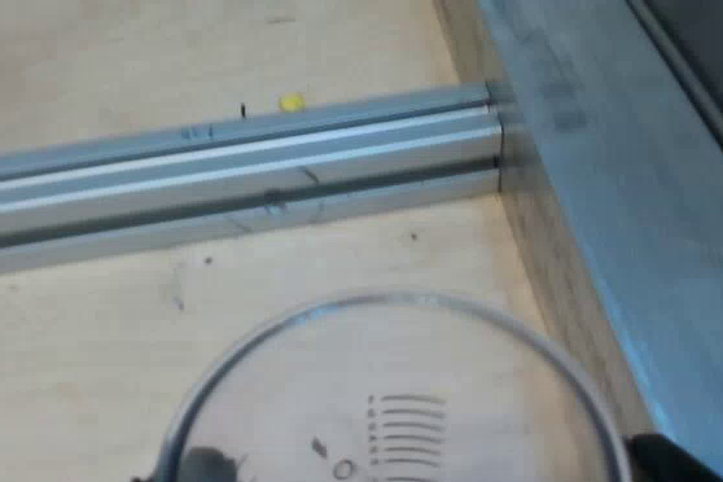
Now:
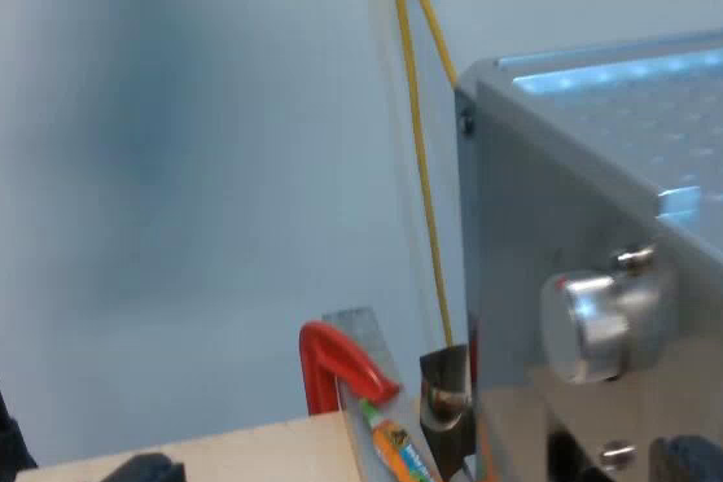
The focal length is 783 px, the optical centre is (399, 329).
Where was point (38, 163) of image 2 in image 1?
out of view
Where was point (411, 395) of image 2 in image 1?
out of view
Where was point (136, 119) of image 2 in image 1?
out of view
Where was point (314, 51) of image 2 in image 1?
out of view
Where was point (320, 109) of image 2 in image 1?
out of view
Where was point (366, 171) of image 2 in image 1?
out of view
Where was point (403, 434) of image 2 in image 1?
out of view
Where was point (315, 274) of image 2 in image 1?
out of view
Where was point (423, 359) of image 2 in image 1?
out of view
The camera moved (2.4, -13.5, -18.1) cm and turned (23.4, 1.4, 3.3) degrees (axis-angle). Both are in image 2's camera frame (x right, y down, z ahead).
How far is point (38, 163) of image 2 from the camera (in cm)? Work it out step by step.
In image 1: out of view, so can't triangulate
Depth by eye ≈ 104.2 cm
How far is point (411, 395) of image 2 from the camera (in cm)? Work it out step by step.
In image 1: out of view, so can't triangulate
Depth by eye ≈ 63.9 cm
